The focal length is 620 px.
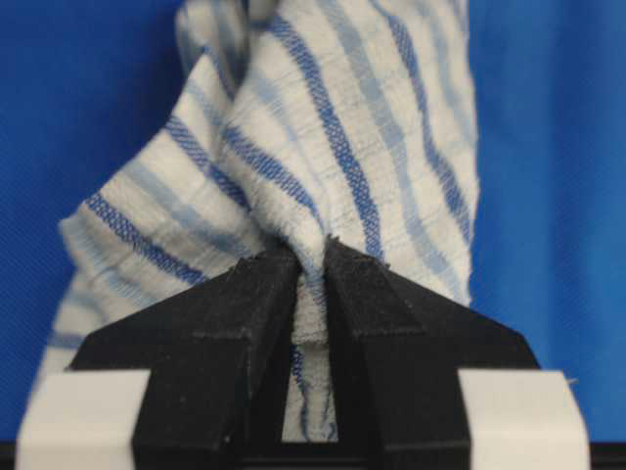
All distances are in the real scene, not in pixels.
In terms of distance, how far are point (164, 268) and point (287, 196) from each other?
0.140 feet

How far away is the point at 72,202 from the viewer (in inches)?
7.27

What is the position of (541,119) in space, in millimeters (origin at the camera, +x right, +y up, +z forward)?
(74, 34, 193)

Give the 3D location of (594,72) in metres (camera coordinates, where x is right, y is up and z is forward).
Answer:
(0.092, 0.049, 0.195)

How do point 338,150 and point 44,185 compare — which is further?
point 44,185

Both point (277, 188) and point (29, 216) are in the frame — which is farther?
point (29, 216)

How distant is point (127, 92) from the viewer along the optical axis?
18.9 centimetres

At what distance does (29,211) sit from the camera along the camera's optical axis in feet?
0.604

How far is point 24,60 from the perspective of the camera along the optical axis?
0.189 meters

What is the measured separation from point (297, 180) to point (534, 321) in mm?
88

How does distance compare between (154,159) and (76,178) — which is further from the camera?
(76,178)

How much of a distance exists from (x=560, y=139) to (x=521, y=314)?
5.6 centimetres

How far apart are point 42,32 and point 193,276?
9.1 cm

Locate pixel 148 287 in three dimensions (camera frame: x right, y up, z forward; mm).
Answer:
(-42, -16, 170)

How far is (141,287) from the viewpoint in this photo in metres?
0.170

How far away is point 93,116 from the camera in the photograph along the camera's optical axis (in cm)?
18.8

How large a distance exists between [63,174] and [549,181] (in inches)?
5.81

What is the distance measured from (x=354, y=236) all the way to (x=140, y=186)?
0.058 m

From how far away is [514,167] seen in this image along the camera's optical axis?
0.628 feet

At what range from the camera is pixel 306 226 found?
0.147m

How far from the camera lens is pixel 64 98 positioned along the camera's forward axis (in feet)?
0.617
